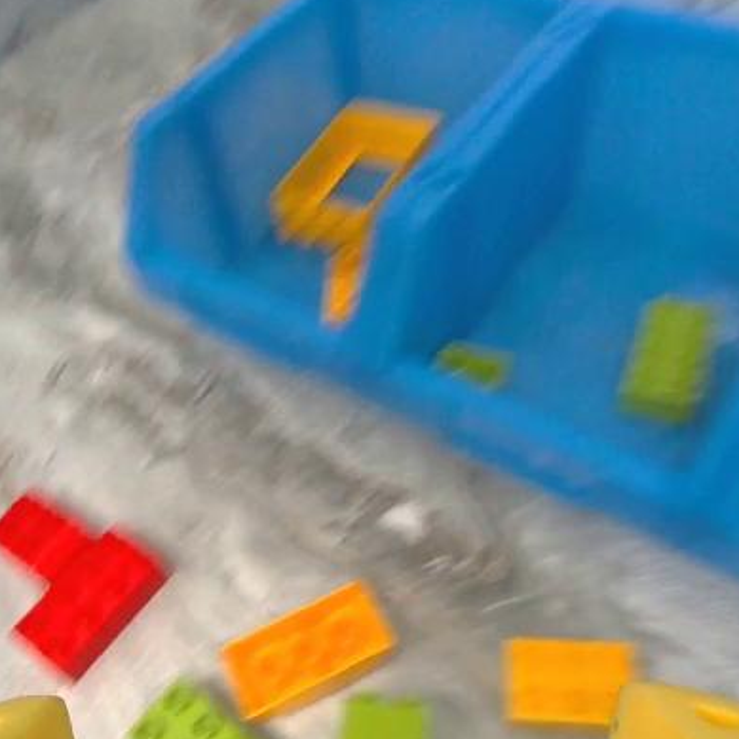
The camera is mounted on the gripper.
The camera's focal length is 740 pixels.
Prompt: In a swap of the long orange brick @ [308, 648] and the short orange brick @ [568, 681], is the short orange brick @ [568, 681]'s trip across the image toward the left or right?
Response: left

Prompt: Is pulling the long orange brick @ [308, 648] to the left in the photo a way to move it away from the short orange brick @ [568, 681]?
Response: yes

